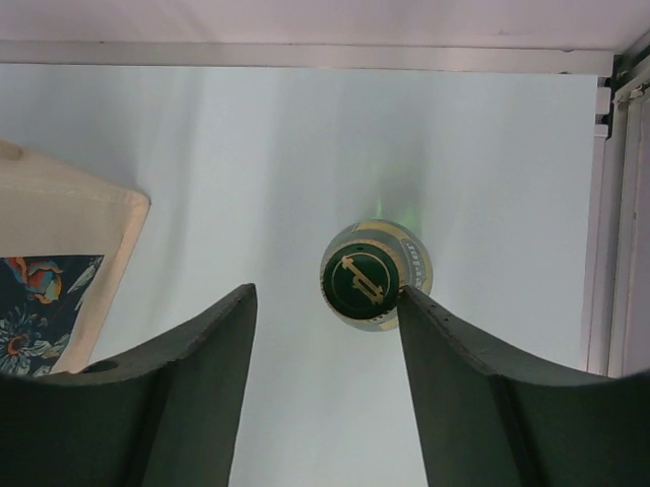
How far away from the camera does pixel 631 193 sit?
0.30 m

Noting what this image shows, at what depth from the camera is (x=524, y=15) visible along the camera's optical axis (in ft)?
0.89

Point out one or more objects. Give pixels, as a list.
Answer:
- round green glass bottle (376, 277)

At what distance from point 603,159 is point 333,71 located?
22.2 centimetres

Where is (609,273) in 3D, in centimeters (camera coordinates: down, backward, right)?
(2.1, -29.6, 21.1)

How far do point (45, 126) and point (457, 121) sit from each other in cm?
36.7

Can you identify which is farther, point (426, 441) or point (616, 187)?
point (616, 187)

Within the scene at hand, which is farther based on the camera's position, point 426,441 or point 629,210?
point 629,210

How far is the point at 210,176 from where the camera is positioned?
33.6cm

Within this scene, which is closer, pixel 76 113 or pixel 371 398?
pixel 371 398

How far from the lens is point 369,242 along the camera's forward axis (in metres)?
0.13

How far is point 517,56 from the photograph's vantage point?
30.4 centimetres

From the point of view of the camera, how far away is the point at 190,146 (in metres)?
0.34

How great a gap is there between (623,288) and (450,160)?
6.28 inches

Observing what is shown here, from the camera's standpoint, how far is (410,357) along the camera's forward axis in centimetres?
12.7

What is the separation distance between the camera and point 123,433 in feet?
0.19

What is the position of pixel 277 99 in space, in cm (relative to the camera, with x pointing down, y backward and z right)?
(-12.2, -33.0, -4.3)

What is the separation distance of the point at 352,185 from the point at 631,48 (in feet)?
0.76
